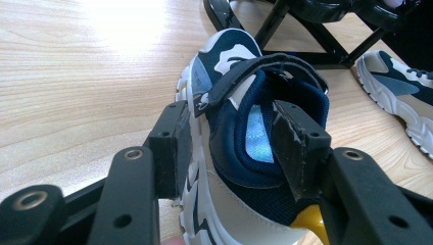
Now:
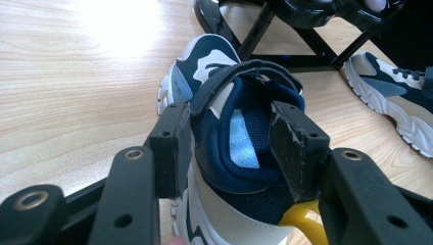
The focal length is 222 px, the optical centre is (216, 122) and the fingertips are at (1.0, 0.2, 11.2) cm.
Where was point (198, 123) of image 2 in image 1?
[215, 113]
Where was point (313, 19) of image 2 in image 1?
[327, 14]
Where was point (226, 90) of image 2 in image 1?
[247, 81]
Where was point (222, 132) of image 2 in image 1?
[239, 123]
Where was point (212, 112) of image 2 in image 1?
[230, 103]
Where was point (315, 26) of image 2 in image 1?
[329, 20]
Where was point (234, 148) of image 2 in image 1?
[250, 144]
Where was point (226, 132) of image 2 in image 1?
[243, 124]
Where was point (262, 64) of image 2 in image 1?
[287, 59]
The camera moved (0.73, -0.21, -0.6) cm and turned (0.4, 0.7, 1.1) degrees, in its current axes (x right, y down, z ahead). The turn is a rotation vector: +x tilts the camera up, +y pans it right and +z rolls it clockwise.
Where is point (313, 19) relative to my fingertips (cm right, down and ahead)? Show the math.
Match in image 1: (327, 14)
Lens distortion: small
Corrected for the turn = (327, 14) rotated by (-0.4, -0.7, -1.1) degrees = (321, 14)
Disparity in x = 321 - 313 = 8 px, too small to triangulate
Depth by eye ~ 23.4 cm
Right of the camera = (x - centre x) * depth / focal length = (313 - 216) * 23.4 / 222 = 10.2 cm
Down from the camera = (y - centre y) * depth / focal length = (19 - 122) * 23.4 / 222 = -10.9 cm
From the fingertips = (right, down, depth) - fingertips = (10.2, -10.9, 23.4) - (1.0, 0.2, 11.2) = (9.2, -11.1, 12.2) cm
If I closed now, would that point be between the fingertips? no
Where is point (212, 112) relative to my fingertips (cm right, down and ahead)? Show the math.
Match in image 1: (230, 103)
Lens distortion: small
Corrected for the turn = (230, 103) rotated by (-0.4, -0.7, -1.1) degrees = (227, 104)
Disparity in x = 227 - 212 = 15 px
Pixels from centre = 227 - 216 = 11 px
Depth = (focal length * move right - pixels from centre * move ahead) / disparity = (222 * 0.73 - 11 * (-0.6)) / 15 = (162.06 - (-6.6)) / 15 = 168.66 / 15 = 11.2 cm
Right of the camera = (x - centre x) * depth / focal length = (212 - 216) * 11.2 / 222 = -0.2 cm
Down from the camera = (y - centre y) * depth / focal length = (112 - 122) * 11.2 / 222 = -0.5 cm
From the fingertips = (right, down, depth) - fingertips = (-0.2, -0.5, 11.2) - (1.0, 0.2, 11.2) = (-1.2, -0.7, 0.0) cm
If I closed now, would that point be between the fingertips? yes
